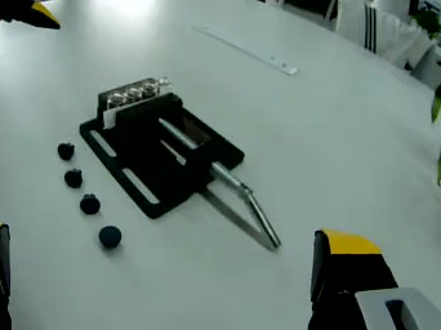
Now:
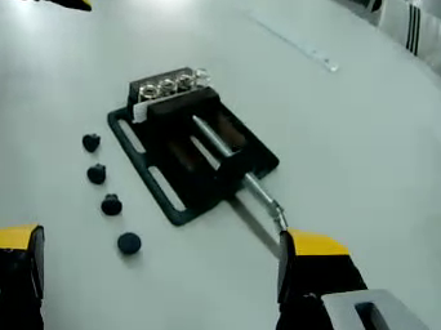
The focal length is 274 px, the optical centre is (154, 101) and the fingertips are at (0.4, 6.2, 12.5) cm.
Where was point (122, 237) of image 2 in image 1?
[103, 230]
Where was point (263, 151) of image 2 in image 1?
[228, 146]
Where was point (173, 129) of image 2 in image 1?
[141, 133]
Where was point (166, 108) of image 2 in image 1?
[134, 113]
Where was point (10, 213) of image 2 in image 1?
out of view
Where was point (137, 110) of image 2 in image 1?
[106, 116]
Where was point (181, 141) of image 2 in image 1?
[150, 143]
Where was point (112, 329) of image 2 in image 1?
[100, 321]
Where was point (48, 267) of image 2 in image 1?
[14, 263]
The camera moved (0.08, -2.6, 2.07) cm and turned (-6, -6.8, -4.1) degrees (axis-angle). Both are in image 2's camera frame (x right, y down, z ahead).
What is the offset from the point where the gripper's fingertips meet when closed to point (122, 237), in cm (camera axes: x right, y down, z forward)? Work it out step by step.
Same point in image 1: (103, 230)
Lens distortion: significant, but it mostly cancels in the depth
Without the rotation = (103, 230) rotated by (6, 6.8, 4.1) degrees = (130, 192)
Shift in y = 192 − 237 = -45 px
Pixels from centre = 192 − 101 = 91 px
Depth = (focal length × move down − pixels from centre × move ahead) / shift = (274 × (-2.6) − 91 × 2.07) / (-45) = (-712.4 − 188.37) / (-45) = -900.77 / (-45) = 20.0 cm
Right of the camera ≈ -2.6 cm
Down from the camera ≈ 10.9 cm
From the fingertips = (right, down, depth) − fingertips = (-2.6, 10.9, 20.0) − (0.4, 6.2, 12.5) = (-3.0, 4.7, 7.5) cm
Between the fingers? no
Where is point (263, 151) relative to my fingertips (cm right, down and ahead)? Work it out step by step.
Same point in image 1: (228, 146)
Lens distortion: too large to triangulate
Depth by eye ≈ 28.2 cm
Right of the camera ≈ 12.1 cm
Down from the camera ≈ 5.6 cm
From the fingertips = (right, down, depth) − fingertips = (12.1, 5.6, 28.2) − (0.4, 6.2, 12.5) = (11.7, -0.6, 15.7) cm
Between the fingers? no
